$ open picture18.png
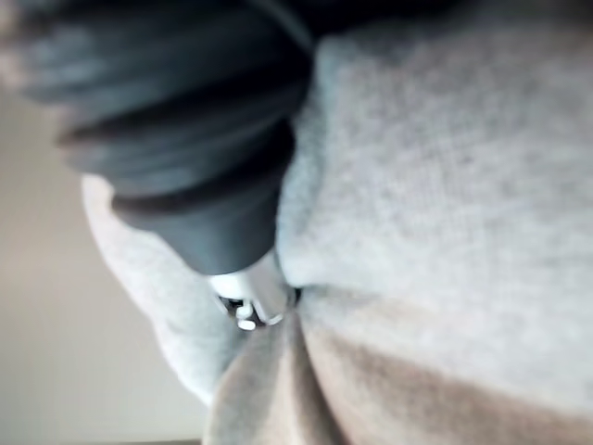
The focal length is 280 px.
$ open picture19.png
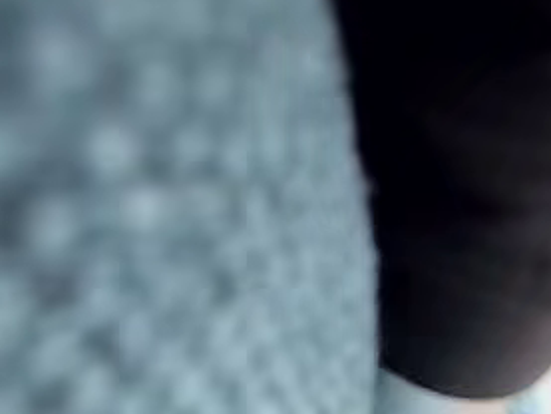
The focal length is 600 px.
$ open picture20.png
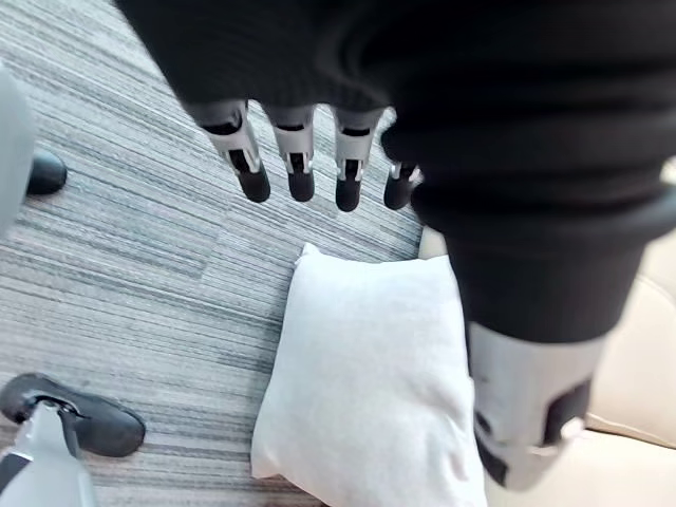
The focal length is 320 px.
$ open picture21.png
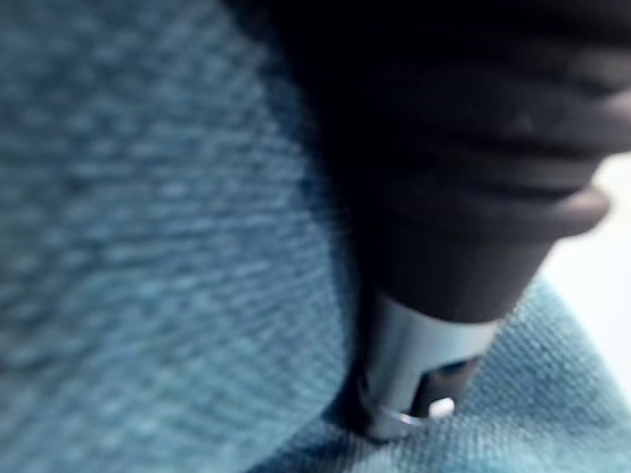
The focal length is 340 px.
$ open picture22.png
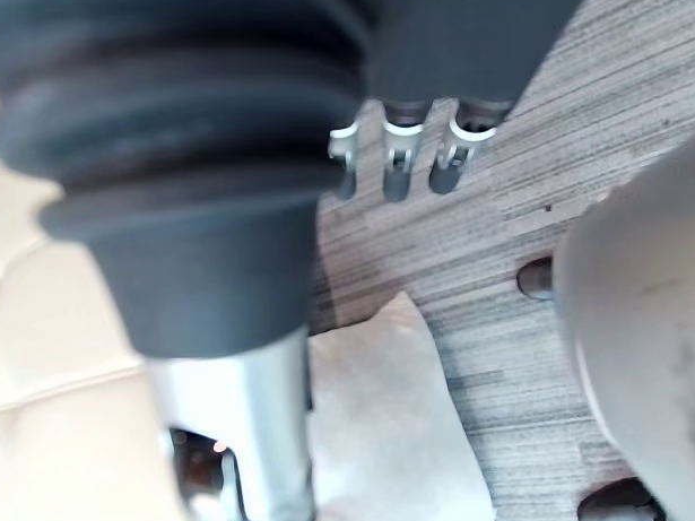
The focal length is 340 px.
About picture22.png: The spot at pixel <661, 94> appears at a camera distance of 478mm.
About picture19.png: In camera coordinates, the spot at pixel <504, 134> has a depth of 53mm.
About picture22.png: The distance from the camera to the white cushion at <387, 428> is 415mm.
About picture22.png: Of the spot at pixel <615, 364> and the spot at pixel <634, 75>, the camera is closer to the spot at pixel <615, 364>.
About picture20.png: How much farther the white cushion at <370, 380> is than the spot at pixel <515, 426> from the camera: 322mm.
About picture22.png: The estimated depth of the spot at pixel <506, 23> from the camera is 63mm.
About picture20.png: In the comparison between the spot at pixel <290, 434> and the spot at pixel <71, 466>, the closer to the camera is the spot at pixel <71, 466>.
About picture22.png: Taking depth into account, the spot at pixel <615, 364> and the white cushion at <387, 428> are 321mm apart.
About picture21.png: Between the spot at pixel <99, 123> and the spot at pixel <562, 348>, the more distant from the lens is the spot at pixel <562, 348>.
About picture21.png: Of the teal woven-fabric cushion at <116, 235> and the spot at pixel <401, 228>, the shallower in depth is the teal woven-fabric cushion at <116, 235>.
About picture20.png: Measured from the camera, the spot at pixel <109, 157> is 466mm away.
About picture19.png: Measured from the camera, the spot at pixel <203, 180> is 62mm away.
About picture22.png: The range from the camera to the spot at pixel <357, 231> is 656mm.
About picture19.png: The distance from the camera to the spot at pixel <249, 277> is 68mm.
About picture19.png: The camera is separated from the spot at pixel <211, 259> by 64mm.
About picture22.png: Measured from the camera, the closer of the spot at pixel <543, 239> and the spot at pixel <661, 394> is the spot at pixel <661, 394>.
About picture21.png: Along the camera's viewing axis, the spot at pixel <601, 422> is 90mm out.
